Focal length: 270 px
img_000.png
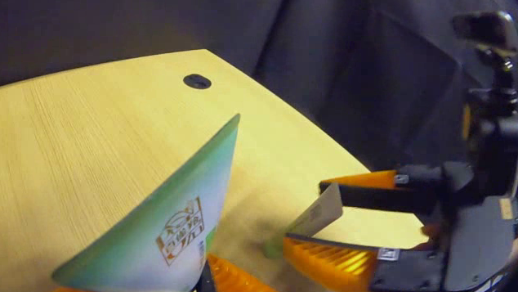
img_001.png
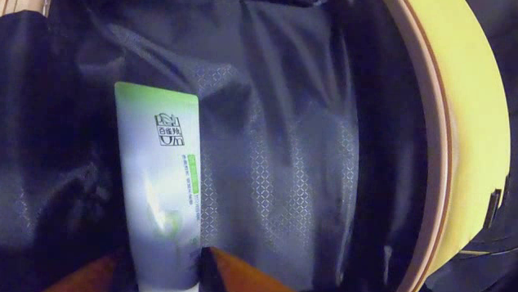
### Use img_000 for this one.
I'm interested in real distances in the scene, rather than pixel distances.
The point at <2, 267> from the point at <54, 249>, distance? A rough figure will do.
6 cm

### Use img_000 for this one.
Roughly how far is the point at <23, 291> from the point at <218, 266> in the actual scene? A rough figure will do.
18 cm

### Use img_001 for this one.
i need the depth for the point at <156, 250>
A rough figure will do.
10 cm

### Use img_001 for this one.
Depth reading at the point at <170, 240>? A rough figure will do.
11 cm

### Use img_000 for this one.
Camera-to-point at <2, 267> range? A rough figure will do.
12 cm

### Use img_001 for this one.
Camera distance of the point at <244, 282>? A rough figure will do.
11 cm

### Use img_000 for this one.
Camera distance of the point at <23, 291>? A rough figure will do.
12 cm

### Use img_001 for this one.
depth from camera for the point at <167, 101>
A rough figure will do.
10 cm

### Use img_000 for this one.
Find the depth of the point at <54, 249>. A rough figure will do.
17 cm

